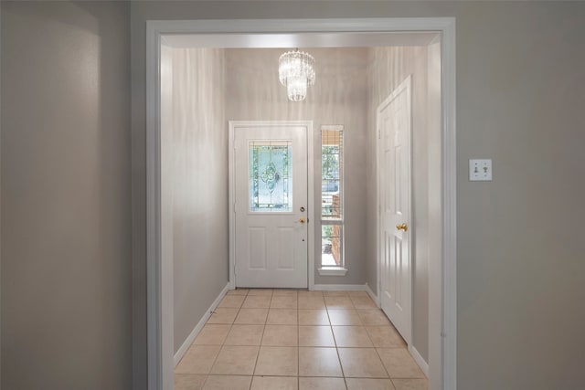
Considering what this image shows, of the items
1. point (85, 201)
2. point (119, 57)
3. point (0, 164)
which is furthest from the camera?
point (119, 57)

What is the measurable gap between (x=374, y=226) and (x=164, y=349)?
243cm

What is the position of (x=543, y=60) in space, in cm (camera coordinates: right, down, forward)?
(124, -67, 155)

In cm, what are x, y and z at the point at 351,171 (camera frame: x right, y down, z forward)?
(71, -29, 379)

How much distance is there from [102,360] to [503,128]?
2.16m

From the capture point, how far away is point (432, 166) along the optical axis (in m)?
1.65

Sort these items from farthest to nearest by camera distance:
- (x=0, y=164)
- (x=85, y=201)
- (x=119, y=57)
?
1. (x=119, y=57)
2. (x=85, y=201)
3. (x=0, y=164)

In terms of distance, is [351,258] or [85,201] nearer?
[85,201]

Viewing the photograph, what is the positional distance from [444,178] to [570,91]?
0.76m

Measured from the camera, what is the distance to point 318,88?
379cm

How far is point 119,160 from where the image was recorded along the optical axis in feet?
4.88

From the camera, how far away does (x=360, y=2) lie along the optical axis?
1546mm

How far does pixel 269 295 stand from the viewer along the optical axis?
144 inches

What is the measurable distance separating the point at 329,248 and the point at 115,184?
9.29ft

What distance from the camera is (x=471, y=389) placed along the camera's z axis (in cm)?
155

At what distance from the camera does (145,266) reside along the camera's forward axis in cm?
160

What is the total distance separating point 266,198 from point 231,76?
1545 mm

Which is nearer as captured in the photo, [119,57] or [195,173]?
[119,57]

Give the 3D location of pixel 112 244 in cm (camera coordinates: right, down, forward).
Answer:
(-83, 23, 144)

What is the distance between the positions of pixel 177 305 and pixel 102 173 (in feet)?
4.23

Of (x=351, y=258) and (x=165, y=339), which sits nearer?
(x=165, y=339)

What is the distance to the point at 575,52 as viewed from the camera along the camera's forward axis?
5.09 ft

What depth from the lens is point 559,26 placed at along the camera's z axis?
5.08 feet
